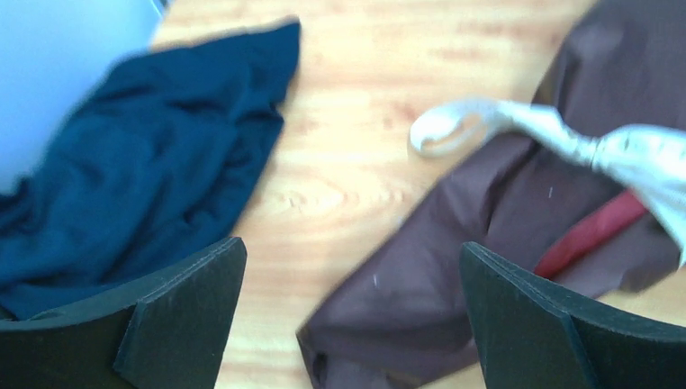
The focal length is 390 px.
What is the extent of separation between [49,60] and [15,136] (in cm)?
8.0

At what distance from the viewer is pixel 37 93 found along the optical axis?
339mm

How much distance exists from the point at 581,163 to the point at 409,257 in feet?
0.386

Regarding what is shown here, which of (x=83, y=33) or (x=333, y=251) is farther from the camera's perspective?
(x=83, y=33)

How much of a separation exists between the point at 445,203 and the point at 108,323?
0.201 metres

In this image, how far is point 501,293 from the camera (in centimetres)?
10.5

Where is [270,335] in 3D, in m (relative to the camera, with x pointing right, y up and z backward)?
(-0.046, -0.090, -0.249)

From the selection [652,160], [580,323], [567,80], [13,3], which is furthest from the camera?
[13,3]

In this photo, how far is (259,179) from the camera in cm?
30.9

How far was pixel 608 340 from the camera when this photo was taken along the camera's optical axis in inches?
2.41

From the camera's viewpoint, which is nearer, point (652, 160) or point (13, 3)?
point (652, 160)

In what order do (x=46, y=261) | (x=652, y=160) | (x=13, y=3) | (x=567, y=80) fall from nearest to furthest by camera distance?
(x=652, y=160), (x=46, y=261), (x=567, y=80), (x=13, y=3)

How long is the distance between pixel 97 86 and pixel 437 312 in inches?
13.77

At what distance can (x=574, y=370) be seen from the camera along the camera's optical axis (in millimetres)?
70

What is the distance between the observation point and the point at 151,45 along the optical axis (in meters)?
0.430

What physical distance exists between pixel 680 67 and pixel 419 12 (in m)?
0.234

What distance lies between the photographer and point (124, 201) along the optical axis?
0.253 meters

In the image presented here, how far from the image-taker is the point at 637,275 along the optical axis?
18.7 cm

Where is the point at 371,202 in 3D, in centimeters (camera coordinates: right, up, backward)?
(2.1, -0.6, -28.8)

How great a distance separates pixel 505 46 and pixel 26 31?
0.417 metres

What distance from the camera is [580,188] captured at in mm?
231

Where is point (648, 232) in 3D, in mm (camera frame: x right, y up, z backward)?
(155, -19, -193)

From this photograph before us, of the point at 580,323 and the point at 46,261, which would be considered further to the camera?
the point at 46,261
